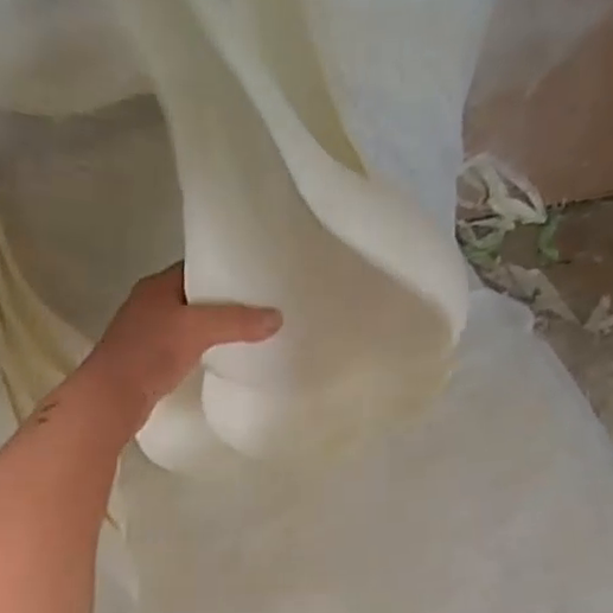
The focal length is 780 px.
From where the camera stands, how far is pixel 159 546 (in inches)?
20.28

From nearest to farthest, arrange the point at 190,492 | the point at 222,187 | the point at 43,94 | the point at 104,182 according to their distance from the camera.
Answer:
the point at 222,187
the point at 43,94
the point at 190,492
the point at 104,182

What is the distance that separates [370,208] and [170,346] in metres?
0.133

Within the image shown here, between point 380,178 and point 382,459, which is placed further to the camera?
point 382,459

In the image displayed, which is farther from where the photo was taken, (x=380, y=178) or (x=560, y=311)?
(x=560, y=311)

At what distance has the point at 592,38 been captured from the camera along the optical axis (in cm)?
60.3

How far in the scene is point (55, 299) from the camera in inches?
23.86

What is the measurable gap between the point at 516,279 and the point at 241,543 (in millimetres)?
334

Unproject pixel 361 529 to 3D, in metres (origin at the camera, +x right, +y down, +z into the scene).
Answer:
(0.039, 0.159, 0.558)

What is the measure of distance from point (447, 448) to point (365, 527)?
0.297ft

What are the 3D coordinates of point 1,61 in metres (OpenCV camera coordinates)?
(-0.183, -0.148, 0.468)

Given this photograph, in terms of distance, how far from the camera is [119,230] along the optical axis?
0.623 m

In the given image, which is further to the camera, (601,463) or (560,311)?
(560,311)

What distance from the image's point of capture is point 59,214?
0.596 m

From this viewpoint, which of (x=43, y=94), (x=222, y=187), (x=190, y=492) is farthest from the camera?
(x=190, y=492)

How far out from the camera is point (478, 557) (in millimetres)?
550

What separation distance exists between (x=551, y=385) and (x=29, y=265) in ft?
1.372

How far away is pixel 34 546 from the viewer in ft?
1.007

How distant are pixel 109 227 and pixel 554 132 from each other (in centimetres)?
38.7

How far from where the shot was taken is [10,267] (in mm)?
523

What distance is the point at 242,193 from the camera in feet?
1.397

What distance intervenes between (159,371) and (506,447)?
303 mm

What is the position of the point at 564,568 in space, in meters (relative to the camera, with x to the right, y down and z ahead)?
(0.179, 0.182, 0.539)
